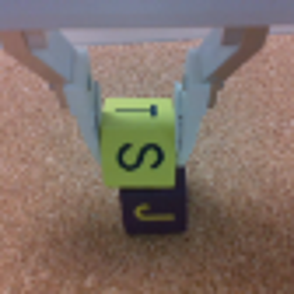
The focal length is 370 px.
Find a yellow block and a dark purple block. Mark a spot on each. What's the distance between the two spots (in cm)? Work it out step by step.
Yellow block: pixel (145, 138), depth ≈ 17.9 cm
Dark purple block: pixel (148, 215), depth ≈ 19.9 cm
Gap in the image plane ≈ 4.1 cm
Depth gap = 19.9 − 17.9 = 2.0 cm
Straight-line distance = √(gap in the image plane² + depth gap²) = √(4.1² + 2.0²) = 4.6 cm
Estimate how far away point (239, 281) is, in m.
0.190
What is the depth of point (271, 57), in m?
0.341
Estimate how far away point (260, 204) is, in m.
0.224
